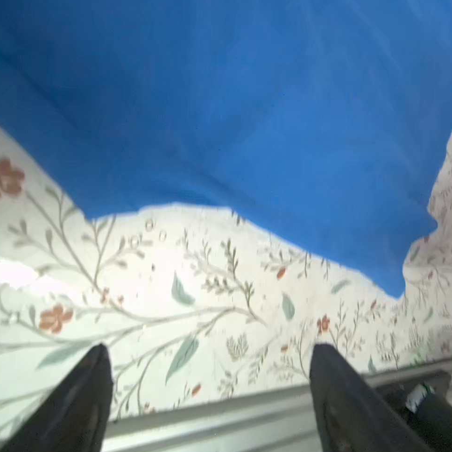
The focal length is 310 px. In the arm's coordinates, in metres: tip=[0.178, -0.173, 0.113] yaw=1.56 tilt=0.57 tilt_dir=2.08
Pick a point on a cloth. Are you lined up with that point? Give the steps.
Cloth: pixel (189, 50)
Where the gripper would land: (123, 242)
Gap right in the picture: about 0.041 m
Gap up in the picture: about 0.103 m
Picture right, in the arm's axes = (cos(yaw), sin(yaw)) = (cos(1.56), sin(1.56)) = (0.011, 1.000)
Picture up, in the arm's axes = (-sin(yaw), cos(yaw)) = (-1.000, 0.011)
Move = gap right * picture right + gap up * picture up = 0.041 * (0.011, 1.000) + 0.103 * (-1.000, 0.011) = (-0.103, 0.042) m
Goal = tip + move = (0.178, -0.173) + (-0.103, 0.042) = (0.075, -0.131) m
Distance to move = sqrt((-0.103)^2 + 0.042^2) = 0.111 m
Lined up (within 0.02 m)? 0.111 >= 0.02, so no
